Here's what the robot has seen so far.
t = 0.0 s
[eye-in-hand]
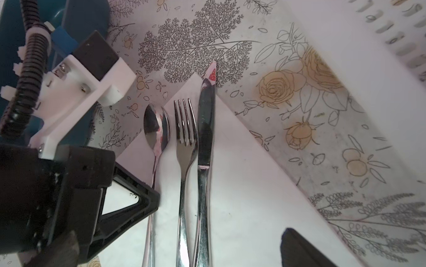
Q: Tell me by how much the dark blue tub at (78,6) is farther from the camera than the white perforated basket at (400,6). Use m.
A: 0.037
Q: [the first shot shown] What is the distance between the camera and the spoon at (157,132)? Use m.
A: 0.203
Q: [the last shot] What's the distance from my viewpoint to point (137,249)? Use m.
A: 0.196
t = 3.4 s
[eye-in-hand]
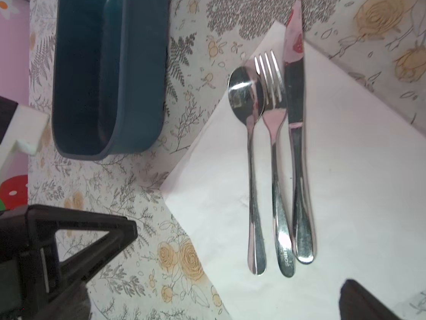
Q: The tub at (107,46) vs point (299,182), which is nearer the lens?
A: point (299,182)
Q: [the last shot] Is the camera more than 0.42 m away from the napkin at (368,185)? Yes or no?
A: no
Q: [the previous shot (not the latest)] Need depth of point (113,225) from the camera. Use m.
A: 0.149
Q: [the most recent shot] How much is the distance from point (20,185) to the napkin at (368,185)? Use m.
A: 0.734
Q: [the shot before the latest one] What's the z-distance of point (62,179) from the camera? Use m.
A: 0.093
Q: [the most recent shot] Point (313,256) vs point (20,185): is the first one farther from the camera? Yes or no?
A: no
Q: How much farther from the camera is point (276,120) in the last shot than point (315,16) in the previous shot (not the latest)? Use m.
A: 0.138
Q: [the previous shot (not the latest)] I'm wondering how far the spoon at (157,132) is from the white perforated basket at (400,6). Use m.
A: 0.200
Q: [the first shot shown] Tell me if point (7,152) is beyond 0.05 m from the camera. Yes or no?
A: yes
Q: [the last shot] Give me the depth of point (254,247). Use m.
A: 0.221
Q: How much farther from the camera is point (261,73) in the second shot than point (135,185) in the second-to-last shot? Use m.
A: 0.046
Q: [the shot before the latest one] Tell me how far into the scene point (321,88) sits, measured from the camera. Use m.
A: 0.169
